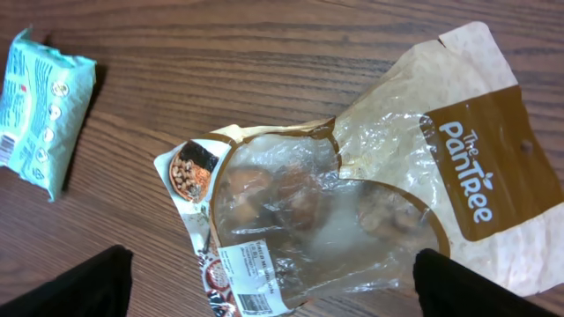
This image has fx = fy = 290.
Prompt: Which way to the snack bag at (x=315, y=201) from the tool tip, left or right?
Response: Right

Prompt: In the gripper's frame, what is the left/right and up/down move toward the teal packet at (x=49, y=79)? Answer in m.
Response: Left: 0.175 m and up: 0.035 m

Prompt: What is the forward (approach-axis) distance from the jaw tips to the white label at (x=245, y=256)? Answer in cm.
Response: Approximately 6.2 cm

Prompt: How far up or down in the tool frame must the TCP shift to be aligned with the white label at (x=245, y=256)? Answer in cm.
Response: Down: 5.7 cm

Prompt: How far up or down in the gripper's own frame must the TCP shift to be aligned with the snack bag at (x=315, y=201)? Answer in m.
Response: Down: 0.025 m

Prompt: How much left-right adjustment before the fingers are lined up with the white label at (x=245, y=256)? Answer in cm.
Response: Left: 2.1 cm

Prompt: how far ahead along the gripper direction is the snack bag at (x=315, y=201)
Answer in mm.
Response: Approximately 74 mm

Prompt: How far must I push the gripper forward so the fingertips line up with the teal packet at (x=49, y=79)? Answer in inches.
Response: Approximately 5.8 in

